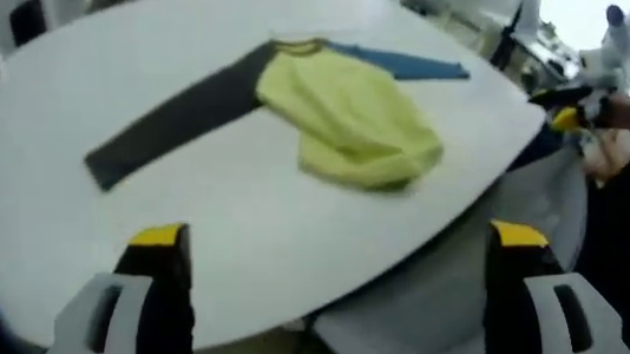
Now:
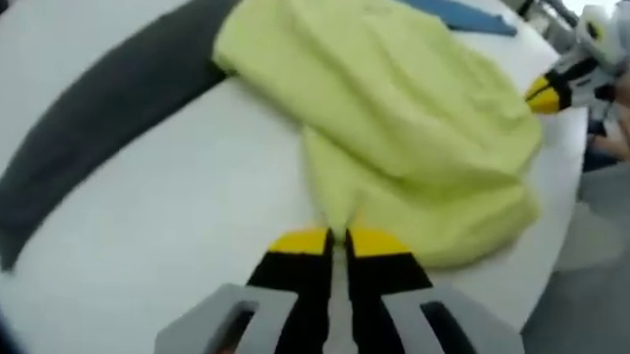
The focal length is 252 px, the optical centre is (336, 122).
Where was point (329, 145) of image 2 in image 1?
[307, 135]
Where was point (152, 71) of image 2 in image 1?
[223, 98]
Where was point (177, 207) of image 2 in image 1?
[238, 154]
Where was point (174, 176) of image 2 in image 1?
[237, 143]
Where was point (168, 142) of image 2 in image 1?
[234, 130]
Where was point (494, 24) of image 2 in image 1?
[449, 71]
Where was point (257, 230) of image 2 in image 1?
[273, 164]
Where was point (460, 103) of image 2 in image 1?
[386, 122]
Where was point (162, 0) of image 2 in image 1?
[219, 57]
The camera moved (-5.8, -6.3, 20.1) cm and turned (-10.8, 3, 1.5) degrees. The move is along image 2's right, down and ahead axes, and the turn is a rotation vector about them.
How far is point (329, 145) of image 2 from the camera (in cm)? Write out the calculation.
In image 1: (307, 135)
Lens distortion: small
With the camera's turn undone = (307, 135) rotated by (10.8, -3, -1.5) degrees = (293, 88)
Parallax in y = 88 − 145 = -57 px
Pixels from centre = 88 − 122 = -34 px
Depth = (focal length × move down − pixels from centre × move ahead) / parallax = (252 × (-6.3) − (-34) × 20.1) / (-57) = (-1587.6 − (-683.4)) / (-57) = -904.2 / (-57) = 15.9 cm
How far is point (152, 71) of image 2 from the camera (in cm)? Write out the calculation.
In image 1: (223, 98)
Lens distortion: too large to triangulate
Estimated depth ≈ 16.7 cm
